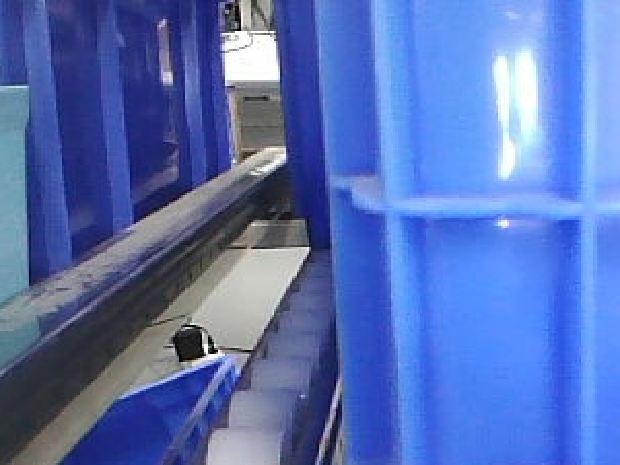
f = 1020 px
The distance between the lens and the spot at pixel 11,171 is 45.3 centimeters.
Measured from the camera, the spot at pixel 536,424 is 19.5 centimeters away.
The camera sees the spot at pixel 3,155 at a depth of 44.5 centimeters.
The z-distance from the camera to the spot at pixel 474,58 is 18.1 centimeters.
From the lens, the spot at pixel 15,344 is about 38.3 centimeters away.
